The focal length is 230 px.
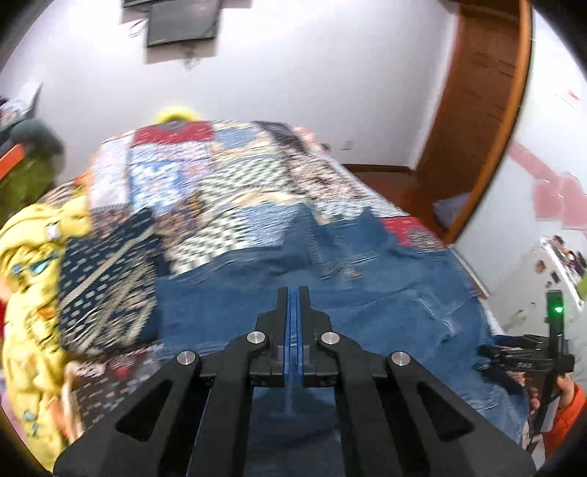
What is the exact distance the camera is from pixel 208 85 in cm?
95.6

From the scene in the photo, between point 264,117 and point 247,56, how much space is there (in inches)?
16.13

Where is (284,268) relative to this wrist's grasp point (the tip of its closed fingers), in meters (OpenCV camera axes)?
(-0.013, 0.006, 0.160)

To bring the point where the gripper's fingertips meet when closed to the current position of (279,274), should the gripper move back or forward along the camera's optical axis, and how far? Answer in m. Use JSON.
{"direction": "forward", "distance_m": 0.153}

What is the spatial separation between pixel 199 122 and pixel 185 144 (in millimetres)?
135

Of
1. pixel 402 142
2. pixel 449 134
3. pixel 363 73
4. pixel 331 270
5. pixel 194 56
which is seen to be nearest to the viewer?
pixel 331 270

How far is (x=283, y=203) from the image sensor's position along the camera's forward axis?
1.368ft

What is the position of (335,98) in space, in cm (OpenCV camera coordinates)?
(27.4, -92.9, 129.6)

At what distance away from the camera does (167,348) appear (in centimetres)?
19.4

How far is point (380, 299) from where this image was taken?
0.273 m

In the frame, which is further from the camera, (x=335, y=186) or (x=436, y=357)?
(x=335, y=186)

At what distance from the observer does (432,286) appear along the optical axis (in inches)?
11.99

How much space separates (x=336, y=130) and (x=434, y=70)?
3.846 feet

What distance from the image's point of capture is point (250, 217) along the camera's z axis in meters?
0.353

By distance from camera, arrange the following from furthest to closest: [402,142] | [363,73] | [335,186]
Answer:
1. [402,142]
2. [363,73]
3. [335,186]

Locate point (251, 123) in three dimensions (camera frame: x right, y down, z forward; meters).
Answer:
(-0.137, -0.352, 0.630)

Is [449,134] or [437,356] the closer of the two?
[437,356]

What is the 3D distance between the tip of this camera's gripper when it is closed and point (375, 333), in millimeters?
152

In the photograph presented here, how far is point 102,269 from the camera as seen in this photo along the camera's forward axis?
0.274 metres

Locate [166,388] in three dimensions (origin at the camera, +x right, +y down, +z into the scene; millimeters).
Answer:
(-43, 50, 53)

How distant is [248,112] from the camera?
117.3 centimetres

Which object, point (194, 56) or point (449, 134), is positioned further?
point (449, 134)

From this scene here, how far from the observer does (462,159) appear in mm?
1392

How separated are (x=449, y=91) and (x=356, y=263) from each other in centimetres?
202.9

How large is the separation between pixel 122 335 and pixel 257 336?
255mm

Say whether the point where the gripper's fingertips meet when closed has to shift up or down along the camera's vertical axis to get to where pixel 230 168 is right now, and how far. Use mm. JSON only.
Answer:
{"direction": "up", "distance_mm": 184}

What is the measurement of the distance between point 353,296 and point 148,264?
0.991 feet
